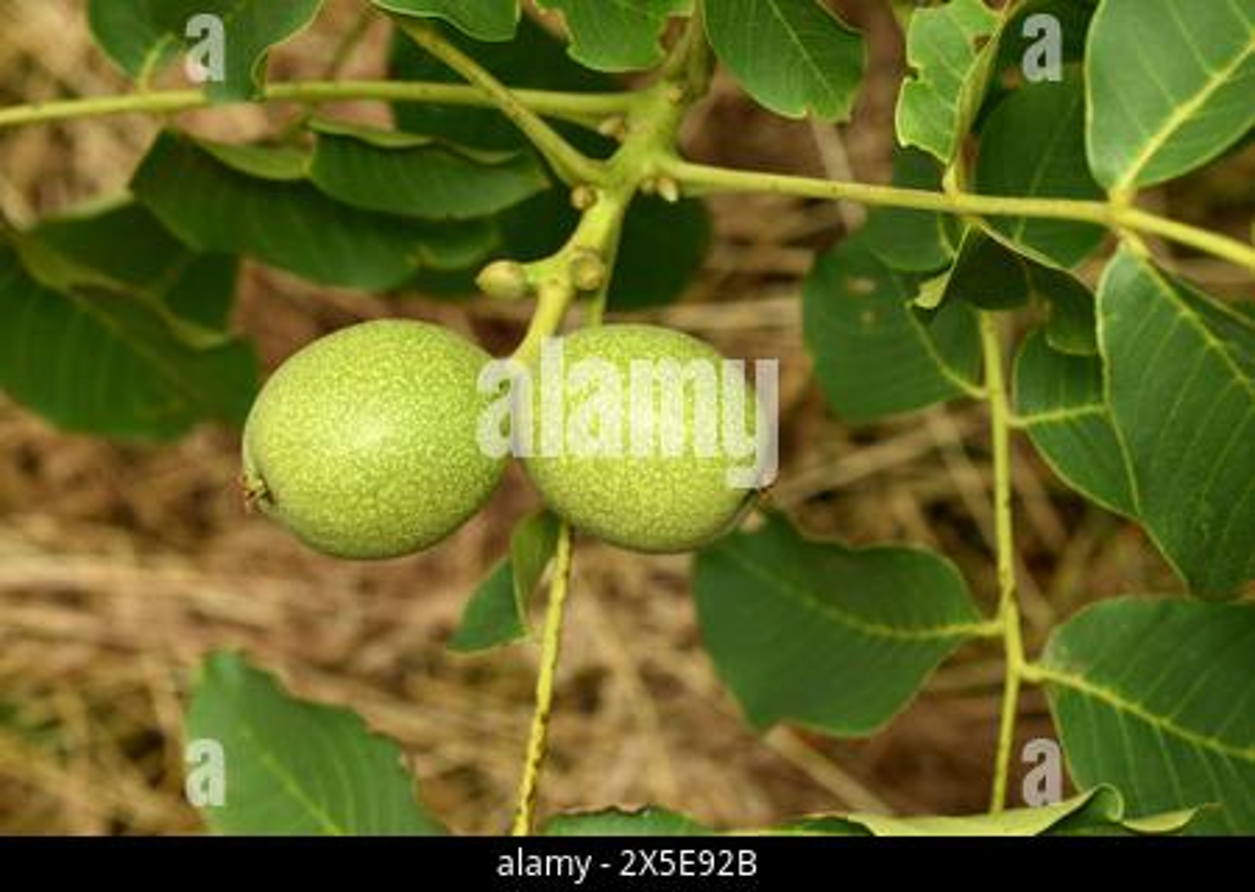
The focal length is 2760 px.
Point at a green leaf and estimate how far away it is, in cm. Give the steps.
Pixel: (1010, 820)
Edge pixels: (785, 829), (1197, 812)
Apparent span = √((1197 - 785)² + (829 - 812)²) = 412 px
Physical span ≈ 7.0 cm
Depth = focal length × physical span / apparent span = 2760 × 7.0 / 412 = 46.9 cm
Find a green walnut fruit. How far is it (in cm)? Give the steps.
Pixel: (372, 441)
Edge pixels: (255, 503), (489, 358)
Apparent span = √((489 - 255)² + (503 - 358)²) = 275 px
Physical span ≈ 4.8 cm
Depth = focal length × physical span / apparent span = 2760 × 4.8 / 275 = 48.2 cm
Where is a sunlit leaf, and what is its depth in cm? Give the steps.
Pixel: (826, 625)
Edge pixels: (698, 614), (971, 636)
Apparent span = √((971 - 698)² + (636 - 614)²) = 274 px
Physical span ≈ 5.8 cm
Depth = focal length × physical span / apparent span = 2760 × 5.8 / 274 = 58.4 cm
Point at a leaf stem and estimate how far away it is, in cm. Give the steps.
Pixel: (1005, 558)
Edge pixels: (988, 313), (1005, 804)
Apparent span = √((1005 - 988)² + (804 - 313)²) = 491 px
Physical span ≈ 9.8 cm
Depth = focal length × physical span / apparent span = 2760 × 9.8 / 491 = 55.1 cm
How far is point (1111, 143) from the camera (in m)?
0.467
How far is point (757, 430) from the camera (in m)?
0.493
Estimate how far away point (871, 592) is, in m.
0.581
